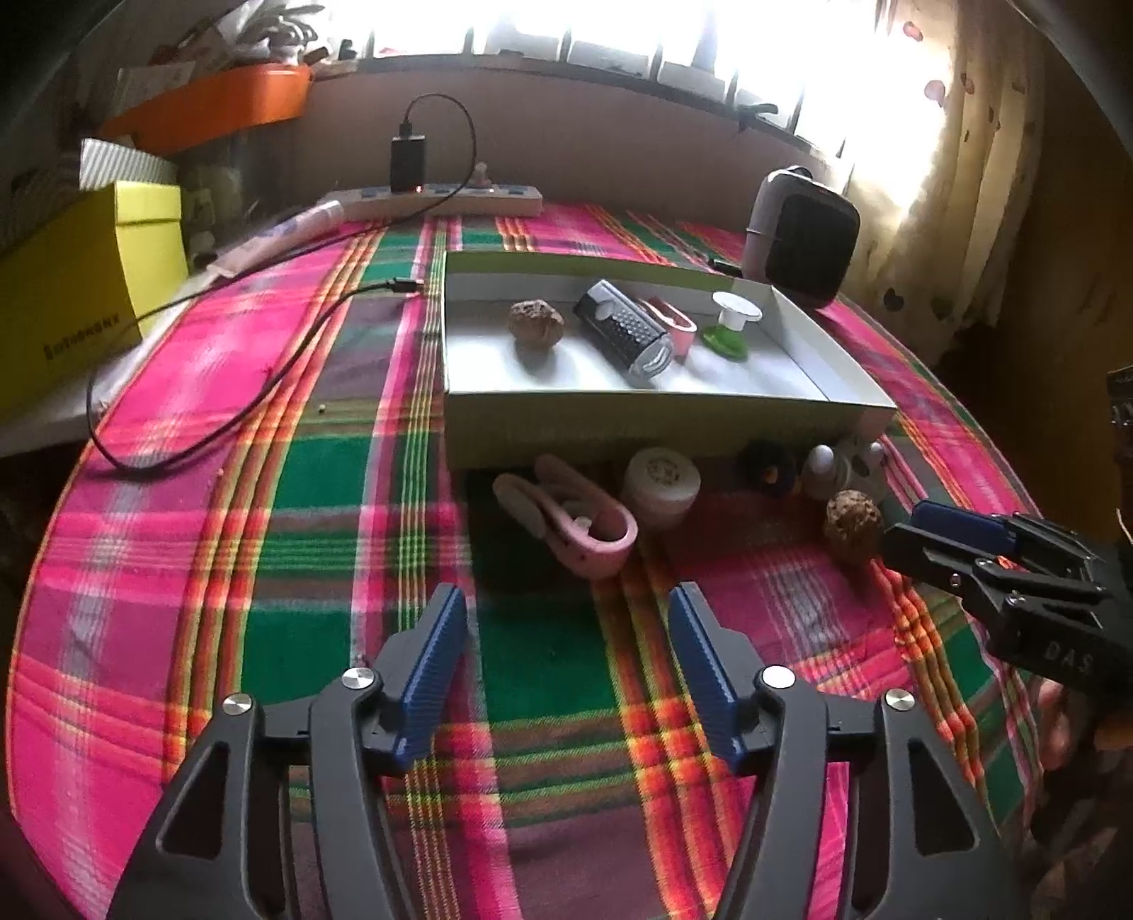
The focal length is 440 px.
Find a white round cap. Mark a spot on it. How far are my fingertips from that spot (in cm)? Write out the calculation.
Where the fingertips would meet: at (565, 594), depth ≈ 13.1 cm
White round cap: at (663, 482), depth ≈ 15.0 cm
Ahead = object depth − fingertip depth = 15.0 − 13.1 = 1.9 cm
Right of the fingertips ≈ 3.4 cm
Down from the fingertips ≈ -3.4 cm
Straight-line distance = √(ahead² + right² + down²) = √(1.9² + 3.4² + (-3.4)²) = 5.2 cm
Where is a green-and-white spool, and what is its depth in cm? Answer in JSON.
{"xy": [733, 326], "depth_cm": 25.1}
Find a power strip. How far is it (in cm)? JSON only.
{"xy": [502, 202], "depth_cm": 40.5}
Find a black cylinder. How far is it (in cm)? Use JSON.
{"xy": [624, 333], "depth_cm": 21.4}
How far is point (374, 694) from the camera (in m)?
0.068
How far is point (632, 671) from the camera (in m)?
0.122
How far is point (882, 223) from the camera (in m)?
0.568
